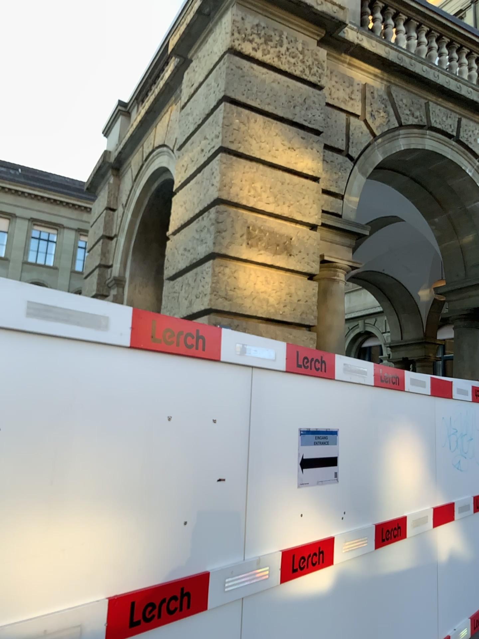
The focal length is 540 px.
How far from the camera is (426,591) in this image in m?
3.85

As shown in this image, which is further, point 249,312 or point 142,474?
point 249,312

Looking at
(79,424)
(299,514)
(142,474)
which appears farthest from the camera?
(299,514)

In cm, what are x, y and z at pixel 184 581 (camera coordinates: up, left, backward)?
(-104, 21, -207)

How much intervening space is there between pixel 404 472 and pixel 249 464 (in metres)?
1.71

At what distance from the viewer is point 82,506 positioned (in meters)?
1.77

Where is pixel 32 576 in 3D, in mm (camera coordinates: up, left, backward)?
(-796, 622, -1619)

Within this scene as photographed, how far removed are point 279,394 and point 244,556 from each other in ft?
2.47

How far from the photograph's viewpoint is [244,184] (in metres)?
4.97

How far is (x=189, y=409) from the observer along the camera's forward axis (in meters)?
2.19

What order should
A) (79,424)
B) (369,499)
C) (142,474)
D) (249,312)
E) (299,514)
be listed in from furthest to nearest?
(249,312) > (369,499) > (299,514) > (142,474) > (79,424)

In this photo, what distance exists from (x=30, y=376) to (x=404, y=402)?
9.26 ft

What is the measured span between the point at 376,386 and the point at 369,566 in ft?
3.56

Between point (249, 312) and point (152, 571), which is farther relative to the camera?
point (249, 312)

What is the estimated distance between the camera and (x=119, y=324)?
1.94m

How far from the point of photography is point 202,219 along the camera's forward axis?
498 cm

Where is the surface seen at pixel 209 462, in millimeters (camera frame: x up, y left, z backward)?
(-626, 121, -2252)

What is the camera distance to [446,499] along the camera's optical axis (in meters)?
4.29

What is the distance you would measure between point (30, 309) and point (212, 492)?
1096mm

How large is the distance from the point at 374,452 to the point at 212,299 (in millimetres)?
1968

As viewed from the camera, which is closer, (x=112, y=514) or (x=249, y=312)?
(x=112, y=514)

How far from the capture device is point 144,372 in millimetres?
2018

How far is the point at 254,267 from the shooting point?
16.0ft
